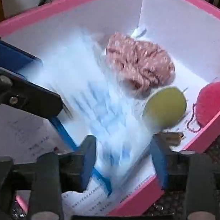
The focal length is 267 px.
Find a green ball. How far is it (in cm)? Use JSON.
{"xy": [164, 107], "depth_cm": 29.4}
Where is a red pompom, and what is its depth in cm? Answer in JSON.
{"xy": [216, 100], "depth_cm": 29.3}
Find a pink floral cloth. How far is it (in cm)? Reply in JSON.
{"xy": [141, 63], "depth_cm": 32.1}
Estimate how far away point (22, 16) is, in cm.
25.6
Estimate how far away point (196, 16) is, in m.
0.327
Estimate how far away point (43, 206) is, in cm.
6.1
